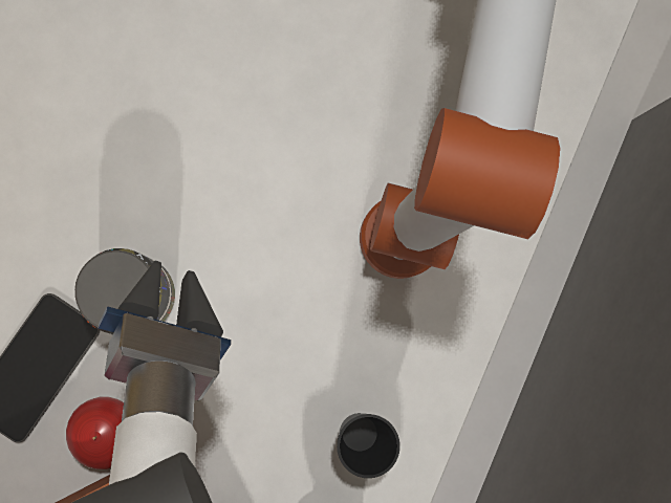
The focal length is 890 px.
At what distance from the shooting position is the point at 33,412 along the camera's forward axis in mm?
999

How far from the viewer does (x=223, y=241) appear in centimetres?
103.6

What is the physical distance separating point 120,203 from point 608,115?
1.107 metres

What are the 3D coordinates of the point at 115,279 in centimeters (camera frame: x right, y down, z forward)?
(-22.0, 2.8, 89.0)

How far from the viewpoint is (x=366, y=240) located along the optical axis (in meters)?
1.011

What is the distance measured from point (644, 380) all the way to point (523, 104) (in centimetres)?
71.3

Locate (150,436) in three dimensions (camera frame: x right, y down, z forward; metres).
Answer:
(-0.119, 0.119, 0.571)

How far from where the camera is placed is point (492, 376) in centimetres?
171.9

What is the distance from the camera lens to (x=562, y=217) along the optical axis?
5.750ft

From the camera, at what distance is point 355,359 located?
1.034 m

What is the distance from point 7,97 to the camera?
1.035 m

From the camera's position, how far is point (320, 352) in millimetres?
1032

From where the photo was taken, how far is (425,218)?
720mm

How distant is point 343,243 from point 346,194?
2.30 inches

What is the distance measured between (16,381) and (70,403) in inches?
2.57

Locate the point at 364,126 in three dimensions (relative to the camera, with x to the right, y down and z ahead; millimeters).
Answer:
(34, -149, 1057)

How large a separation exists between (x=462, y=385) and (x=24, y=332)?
19.94 inches
